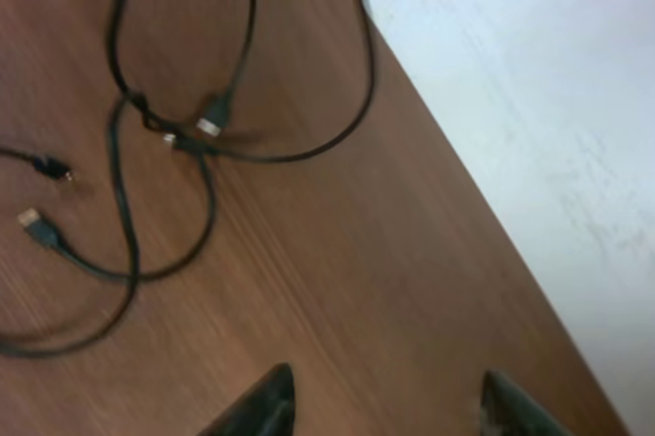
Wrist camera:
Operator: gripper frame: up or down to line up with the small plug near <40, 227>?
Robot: down
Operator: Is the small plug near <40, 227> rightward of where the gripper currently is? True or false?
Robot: false
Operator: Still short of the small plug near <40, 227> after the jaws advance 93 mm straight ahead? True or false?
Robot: true
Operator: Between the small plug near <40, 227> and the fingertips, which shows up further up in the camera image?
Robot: the small plug near <40, 227>
